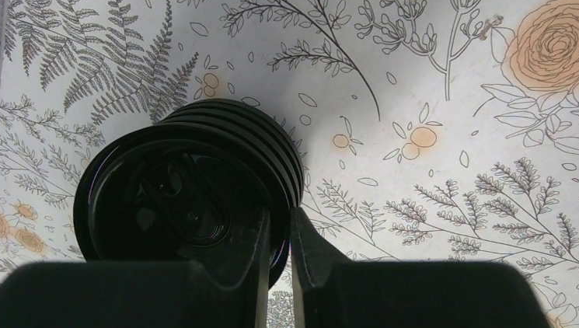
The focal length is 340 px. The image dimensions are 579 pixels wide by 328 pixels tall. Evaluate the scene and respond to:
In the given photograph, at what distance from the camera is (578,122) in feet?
0.50

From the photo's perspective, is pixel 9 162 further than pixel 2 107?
Yes

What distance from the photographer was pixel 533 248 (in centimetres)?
18.7

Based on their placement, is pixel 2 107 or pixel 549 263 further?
pixel 2 107

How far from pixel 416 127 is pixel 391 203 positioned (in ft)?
0.16

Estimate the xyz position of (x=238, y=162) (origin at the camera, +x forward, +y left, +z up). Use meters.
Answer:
(0.137, 0.021, 0.001)

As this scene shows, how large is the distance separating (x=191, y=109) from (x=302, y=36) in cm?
6.6

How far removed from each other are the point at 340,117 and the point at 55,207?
0.25 metres

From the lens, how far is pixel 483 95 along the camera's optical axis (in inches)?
6.14

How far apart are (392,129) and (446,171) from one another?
0.123 ft

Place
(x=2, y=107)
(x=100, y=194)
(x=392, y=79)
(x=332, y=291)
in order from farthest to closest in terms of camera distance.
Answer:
1. (x=2, y=107)
2. (x=392, y=79)
3. (x=100, y=194)
4. (x=332, y=291)

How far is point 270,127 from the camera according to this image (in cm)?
17.2

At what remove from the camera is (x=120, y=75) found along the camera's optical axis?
19.6cm

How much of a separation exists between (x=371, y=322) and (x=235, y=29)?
16.3cm

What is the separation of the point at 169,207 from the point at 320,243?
0.08 meters

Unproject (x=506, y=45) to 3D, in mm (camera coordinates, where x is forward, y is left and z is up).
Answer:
(144, -94, 51)

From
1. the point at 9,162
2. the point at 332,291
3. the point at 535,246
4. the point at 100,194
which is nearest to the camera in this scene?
the point at 332,291

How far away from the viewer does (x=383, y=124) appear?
6.84 inches

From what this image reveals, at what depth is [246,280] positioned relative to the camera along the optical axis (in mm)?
68

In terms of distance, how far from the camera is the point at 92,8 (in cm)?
18.0

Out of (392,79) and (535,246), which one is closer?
(392,79)

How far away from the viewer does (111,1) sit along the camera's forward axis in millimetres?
176

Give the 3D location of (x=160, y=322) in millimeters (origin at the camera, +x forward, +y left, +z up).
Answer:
(32, 12, -15)
